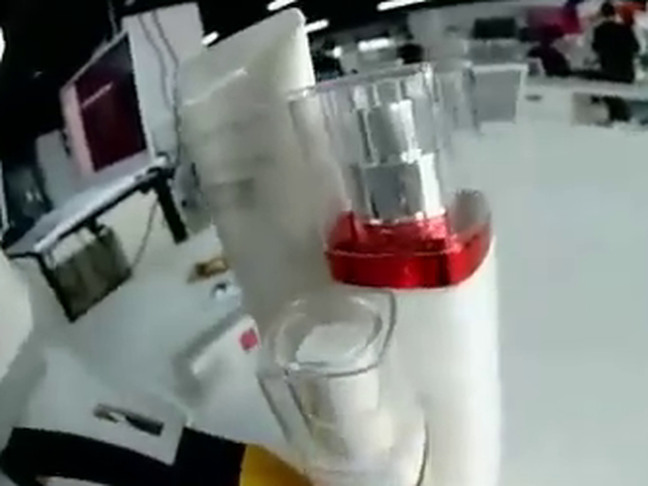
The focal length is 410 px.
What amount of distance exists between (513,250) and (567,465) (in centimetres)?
21.9

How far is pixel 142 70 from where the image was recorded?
58.3cm

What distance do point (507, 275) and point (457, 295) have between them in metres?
0.239

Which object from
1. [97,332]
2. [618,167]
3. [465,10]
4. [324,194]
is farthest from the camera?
[465,10]

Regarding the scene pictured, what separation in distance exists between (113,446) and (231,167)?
0.309ft

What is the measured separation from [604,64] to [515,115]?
1813 mm

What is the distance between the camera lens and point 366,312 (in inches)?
3.32

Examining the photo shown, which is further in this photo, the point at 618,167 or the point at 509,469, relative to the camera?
the point at 618,167

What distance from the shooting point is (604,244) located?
302 mm

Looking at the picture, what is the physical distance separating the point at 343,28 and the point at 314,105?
14.621 ft

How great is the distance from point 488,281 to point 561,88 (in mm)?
2393

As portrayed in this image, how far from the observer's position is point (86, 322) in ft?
1.557

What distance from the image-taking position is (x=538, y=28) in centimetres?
302.3

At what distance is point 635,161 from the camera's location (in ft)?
1.680

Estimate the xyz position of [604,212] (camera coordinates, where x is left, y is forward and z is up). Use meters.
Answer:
(-0.291, 0.363, 0.049)

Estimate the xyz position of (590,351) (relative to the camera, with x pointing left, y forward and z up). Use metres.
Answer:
(-0.156, 0.197, -0.058)

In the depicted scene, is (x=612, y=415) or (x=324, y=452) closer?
(x=324, y=452)

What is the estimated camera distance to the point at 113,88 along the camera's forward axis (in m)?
0.622

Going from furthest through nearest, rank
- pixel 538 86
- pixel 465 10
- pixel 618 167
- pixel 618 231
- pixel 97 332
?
pixel 465 10, pixel 538 86, pixel 618 167, pixel 97 332, pixel 618 231

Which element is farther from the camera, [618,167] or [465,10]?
[465,10]

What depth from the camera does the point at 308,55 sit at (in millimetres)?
98

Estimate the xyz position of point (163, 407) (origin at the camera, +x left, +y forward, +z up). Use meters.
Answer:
(0.058, 0.128, -0.054)

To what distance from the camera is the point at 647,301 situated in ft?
0.722
